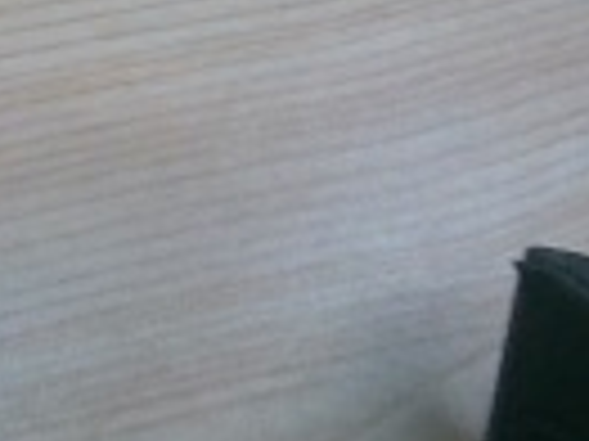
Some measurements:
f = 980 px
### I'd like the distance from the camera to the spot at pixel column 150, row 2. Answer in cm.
13.2 centimetres

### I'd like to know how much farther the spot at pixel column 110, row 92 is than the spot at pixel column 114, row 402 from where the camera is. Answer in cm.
2.0 centimetres

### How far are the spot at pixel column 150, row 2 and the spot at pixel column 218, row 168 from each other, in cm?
2.7 centimetres

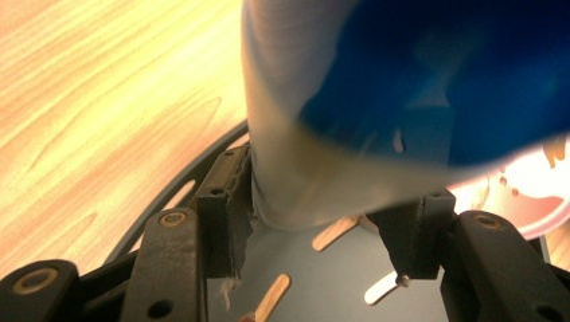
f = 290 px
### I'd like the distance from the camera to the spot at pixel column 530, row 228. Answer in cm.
10.5 centimetres

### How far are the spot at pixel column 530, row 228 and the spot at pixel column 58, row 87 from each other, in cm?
25.3 centimetres

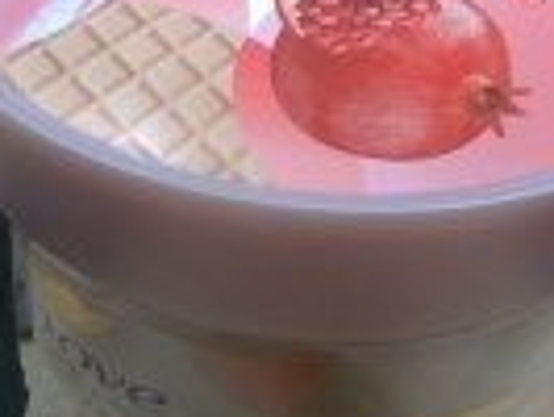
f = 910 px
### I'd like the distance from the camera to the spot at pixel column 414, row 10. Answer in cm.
7.9 centimetres

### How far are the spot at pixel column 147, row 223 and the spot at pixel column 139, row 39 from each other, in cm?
1.7 centimetres

